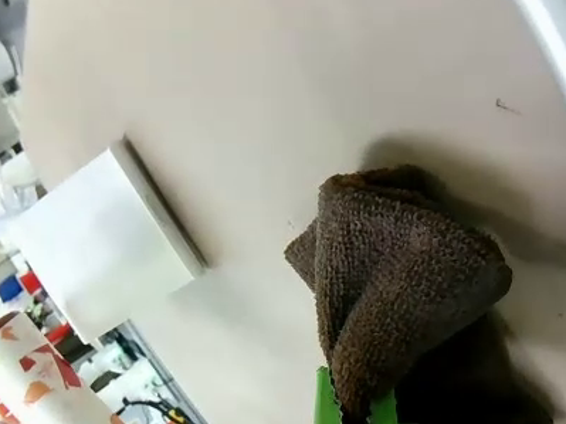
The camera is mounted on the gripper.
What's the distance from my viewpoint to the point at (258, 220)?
Approximately 242 millimeters.

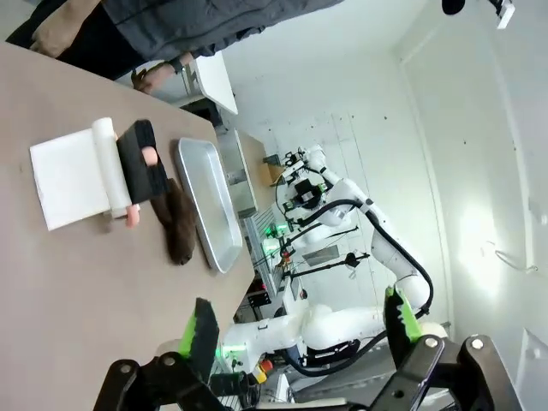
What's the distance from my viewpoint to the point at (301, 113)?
Approximately 3704 millimeters.

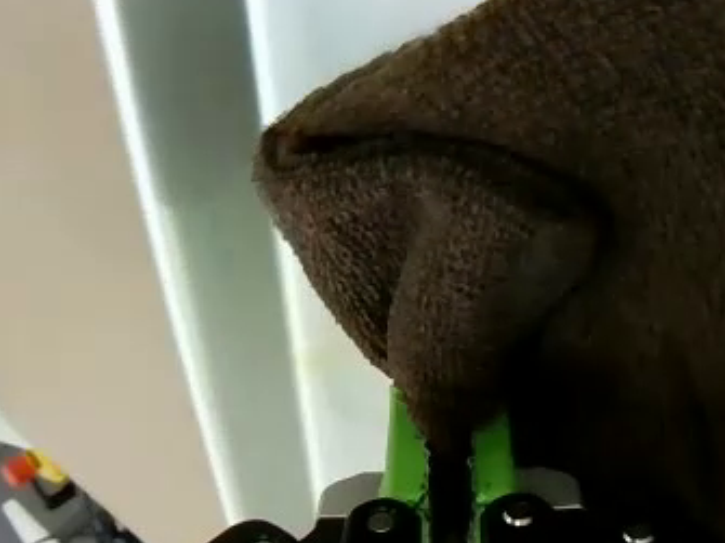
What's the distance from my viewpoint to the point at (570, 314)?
Approximately 125 millimeters.

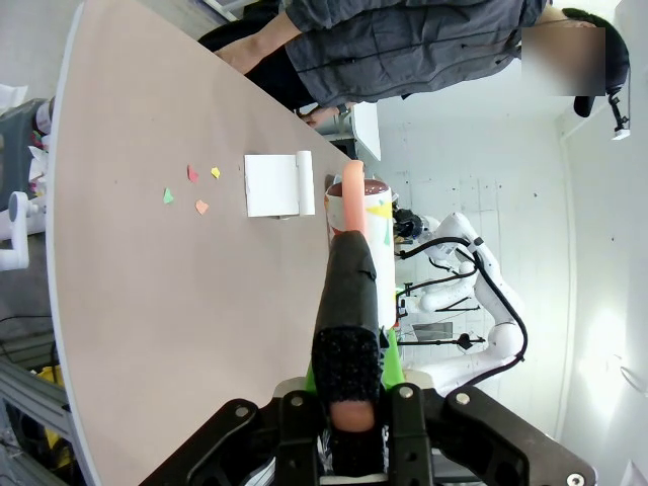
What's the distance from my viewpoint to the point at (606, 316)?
Approximately 2564 millimeters.

